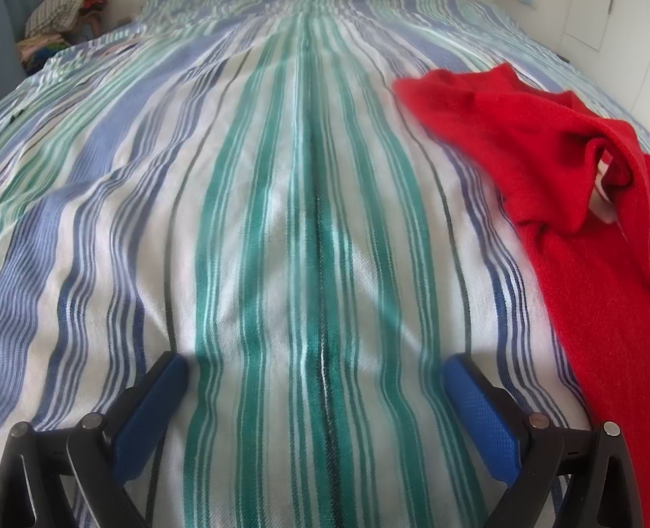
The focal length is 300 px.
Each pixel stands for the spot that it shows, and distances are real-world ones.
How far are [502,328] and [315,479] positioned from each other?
7.7cm

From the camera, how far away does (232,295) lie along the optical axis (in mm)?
93

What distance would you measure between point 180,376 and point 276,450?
0.036m

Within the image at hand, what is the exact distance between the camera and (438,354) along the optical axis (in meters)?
0.086

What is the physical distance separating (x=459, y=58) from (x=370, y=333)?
1.226 ft

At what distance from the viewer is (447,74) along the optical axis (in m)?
0.204

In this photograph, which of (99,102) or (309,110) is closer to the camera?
(309,110)

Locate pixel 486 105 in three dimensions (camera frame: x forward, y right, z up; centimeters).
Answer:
(16.0, 10.8, 10.5)

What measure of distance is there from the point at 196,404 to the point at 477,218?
0.130 meters

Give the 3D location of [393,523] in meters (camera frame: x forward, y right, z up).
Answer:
(0.055, 0.018, -0.067)

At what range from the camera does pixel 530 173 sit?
125 millimetres

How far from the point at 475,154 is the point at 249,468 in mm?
167

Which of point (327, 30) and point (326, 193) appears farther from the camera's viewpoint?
point (327, 30)

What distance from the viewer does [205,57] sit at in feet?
0.833

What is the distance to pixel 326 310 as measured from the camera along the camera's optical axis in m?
0.091

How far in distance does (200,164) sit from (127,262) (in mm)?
58

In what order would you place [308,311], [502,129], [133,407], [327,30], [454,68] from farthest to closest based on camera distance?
[327,30]
[454,68]
[502,129]
[308,311]
[133,407]

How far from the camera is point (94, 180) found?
13.3 cm

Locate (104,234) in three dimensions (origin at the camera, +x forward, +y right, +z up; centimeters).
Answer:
(10.7, -9.6, 1.3)

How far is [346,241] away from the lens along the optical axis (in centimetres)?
10.7

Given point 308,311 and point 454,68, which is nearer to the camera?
point 308,311

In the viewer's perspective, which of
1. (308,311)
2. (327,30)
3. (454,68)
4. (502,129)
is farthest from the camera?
(327,30)

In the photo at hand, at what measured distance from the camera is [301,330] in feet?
0.286
